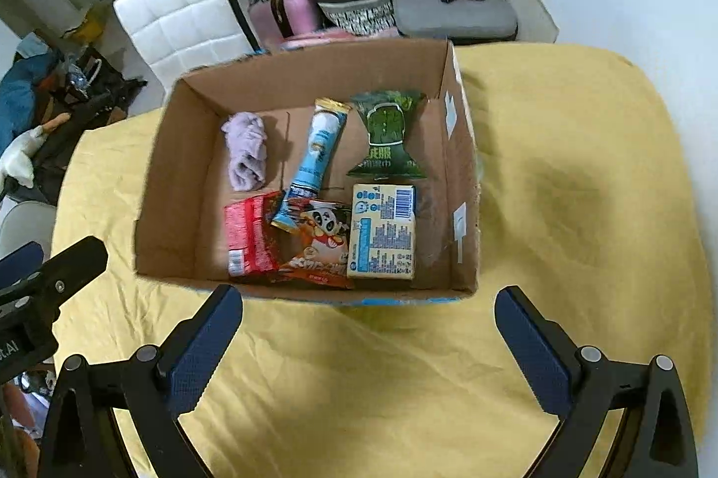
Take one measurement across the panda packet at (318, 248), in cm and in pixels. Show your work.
Real span ≈ 8.9 cm
Edges: (314, 283), (325, 201)
Apparent span = √((325 − 314)² + (283 − 201)²) = 83 px
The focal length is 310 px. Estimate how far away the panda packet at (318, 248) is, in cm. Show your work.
Depth = focal length × real span ÷ apparent span = 310 × 8.9 ÷ 83 = 33.2 cm
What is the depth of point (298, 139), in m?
0.391
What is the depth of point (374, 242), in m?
0.290
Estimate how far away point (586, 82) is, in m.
0.355
